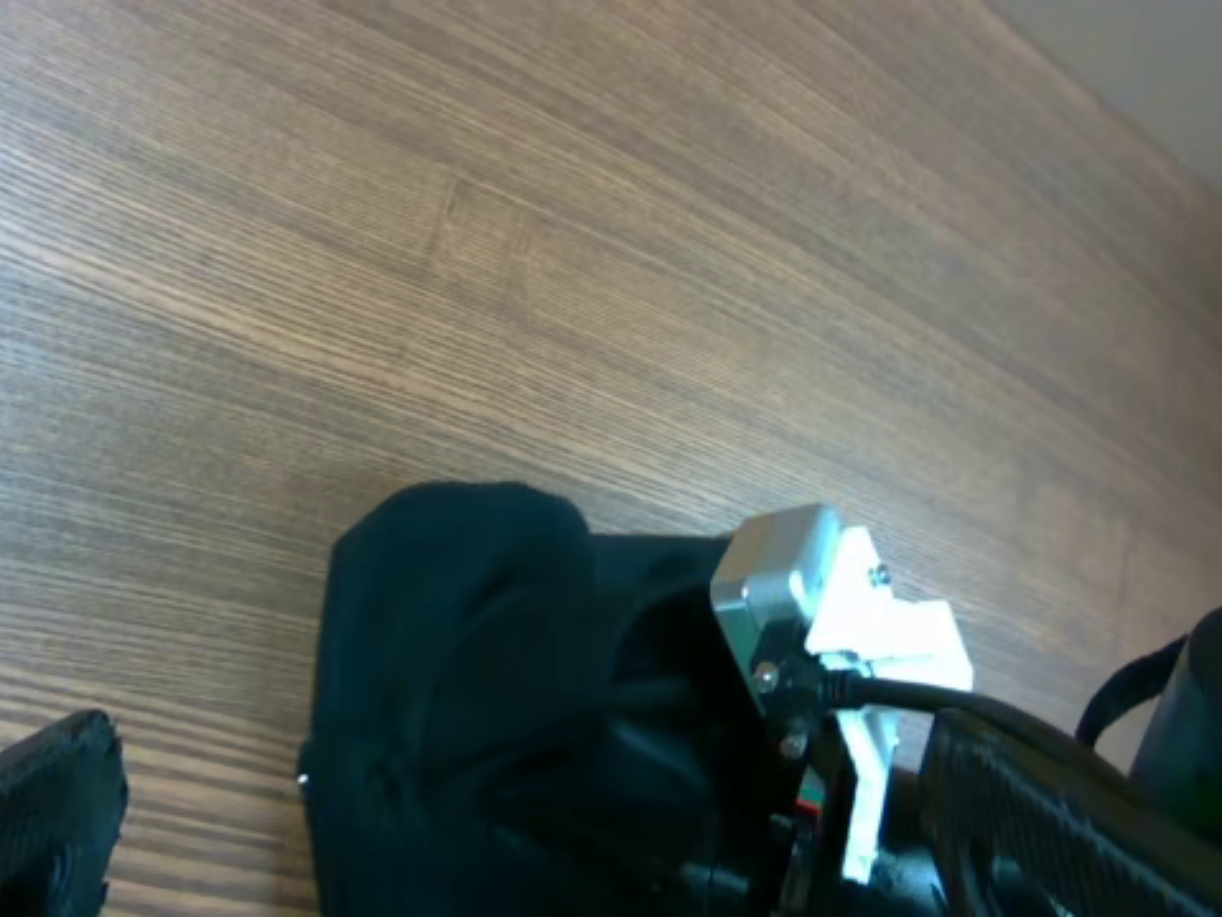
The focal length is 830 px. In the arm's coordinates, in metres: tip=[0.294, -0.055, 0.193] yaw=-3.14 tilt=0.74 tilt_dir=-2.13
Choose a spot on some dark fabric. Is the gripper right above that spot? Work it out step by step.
Dark fabric: pixel (507, 773)
Where the gripper would land: (255, 641)
Error right in the image ≈ 0.064 m
Error up in the image ≈ -0.035 m
Image right, in the arm's axes = (cos(yaw), sin(yaw)) = (cos(-3.14), sin(-3.14)) = (-1.000, -0.002)
Image up, in the arm's axes = (-sin(yaw), cos(yaw)) = (0.002, -1.000)
Move = error right × image right + error up × image up = 0.064 × (-1.000, -0.002) + (-0.035) × (0.002, -1.000) = (-0.064, 0.035) m
Target = tip + move = (0.294, -0.055) + (-0.064, 0.035) = (0.230, -0.020) m
Distance to move = √((-0.064)² + 0.035²) = 0.073 m
Lined up (within 0.02 m)? 0.073 ≥ 0.02, so no
